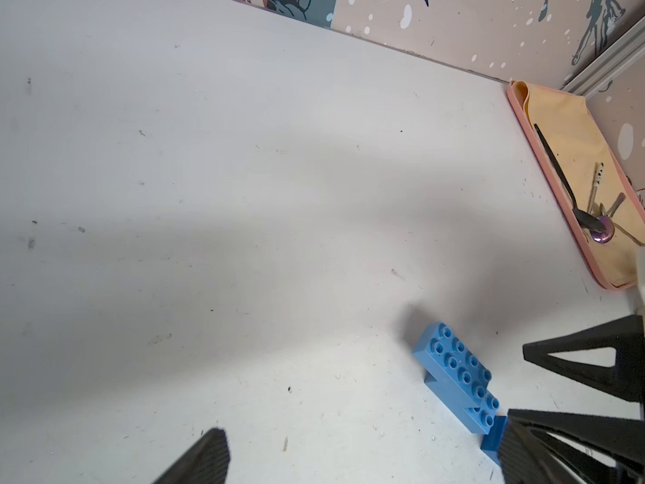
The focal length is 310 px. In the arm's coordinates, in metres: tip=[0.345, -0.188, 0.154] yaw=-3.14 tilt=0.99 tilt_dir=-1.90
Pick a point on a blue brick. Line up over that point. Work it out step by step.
Blue brick: pixel (442, 353)
Spot straight below the gripper: (270, 429)
Error right in the picture: about 0.118 m
Error up in the picture: about 0.049 m
Picture right, in the arm's axes = (cos(yaw), sin(yaw)) = (cos(-3.14), sin(-3.14)) = (-1.000, -0.002)
Picture up, in the arm's axes = (-sin(yaw), cos(yaw)) = (0.002, -1.000)
Move = error right * picture right + error up * picture up = 0.118 * (-1.000, -0.002) + 0.049 * (0.002, -1.000) = (-0.118, -0.049) m
Goal = tip + move = (0.345, -0.188) + (-0.118, -0.049) = (0.227, -0.237) m
Distance to move = sqrt((-0.118)^2 + (-0.049)^2) = 0.128 m
Lined up before moving (within 0.02 m)? 0.128 >= 0.02, so no
